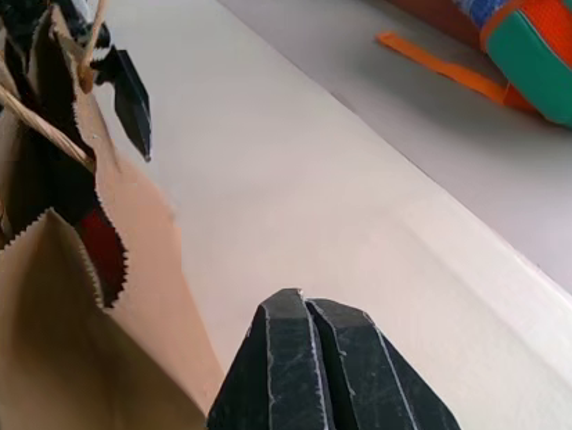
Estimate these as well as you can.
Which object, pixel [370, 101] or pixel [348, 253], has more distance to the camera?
pixel [370, 101]
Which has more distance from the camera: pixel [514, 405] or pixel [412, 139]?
pixel [412, 139]
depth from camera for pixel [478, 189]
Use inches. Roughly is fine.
16
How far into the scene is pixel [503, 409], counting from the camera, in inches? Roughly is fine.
11
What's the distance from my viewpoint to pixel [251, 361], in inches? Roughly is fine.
3
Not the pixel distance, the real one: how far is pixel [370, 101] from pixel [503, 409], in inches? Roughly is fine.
12
